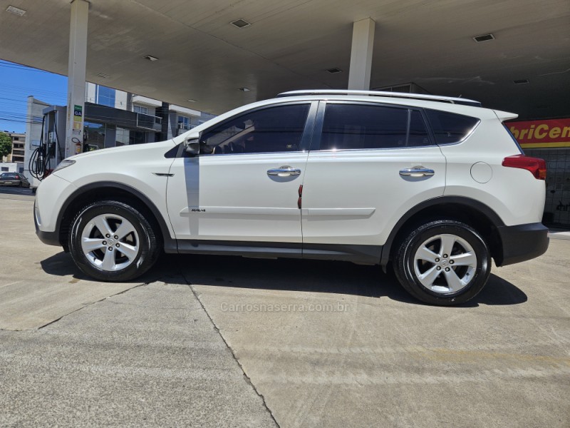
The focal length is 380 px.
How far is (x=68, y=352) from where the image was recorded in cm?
240

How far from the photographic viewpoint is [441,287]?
11.5ft

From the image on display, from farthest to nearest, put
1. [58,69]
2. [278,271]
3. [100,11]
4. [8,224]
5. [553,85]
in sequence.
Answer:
[58,69], [553,85], [100,11], [8,224], [278,271]

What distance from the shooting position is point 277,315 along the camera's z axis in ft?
10.3

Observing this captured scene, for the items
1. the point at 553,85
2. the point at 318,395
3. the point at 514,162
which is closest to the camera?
the point at 318,395

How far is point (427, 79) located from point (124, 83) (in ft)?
42.4

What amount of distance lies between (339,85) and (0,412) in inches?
592

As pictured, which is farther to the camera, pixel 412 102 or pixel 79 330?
pixel 412 102

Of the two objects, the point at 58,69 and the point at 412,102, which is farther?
the point at 58,69

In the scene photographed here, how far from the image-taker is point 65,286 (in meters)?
3.62

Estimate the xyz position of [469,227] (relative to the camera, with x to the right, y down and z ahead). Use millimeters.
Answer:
(1660, 119, 3422)

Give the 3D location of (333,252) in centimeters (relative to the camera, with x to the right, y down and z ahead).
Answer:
(45, 36, 354)

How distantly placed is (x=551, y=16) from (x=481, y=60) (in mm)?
3115

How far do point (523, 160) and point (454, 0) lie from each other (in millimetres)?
6106

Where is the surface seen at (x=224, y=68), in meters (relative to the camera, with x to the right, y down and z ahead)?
(-2.22, -5.31, 13.84)

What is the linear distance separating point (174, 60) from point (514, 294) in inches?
515

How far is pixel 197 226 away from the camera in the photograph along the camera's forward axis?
3.62 metres

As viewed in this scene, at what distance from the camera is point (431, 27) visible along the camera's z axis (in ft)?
30.1

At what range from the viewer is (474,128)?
3504mm

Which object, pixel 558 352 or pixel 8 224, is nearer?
pixel 558 352

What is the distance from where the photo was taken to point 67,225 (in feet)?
12.6

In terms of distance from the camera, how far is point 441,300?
346 centimetres

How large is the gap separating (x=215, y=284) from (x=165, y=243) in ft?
2.11
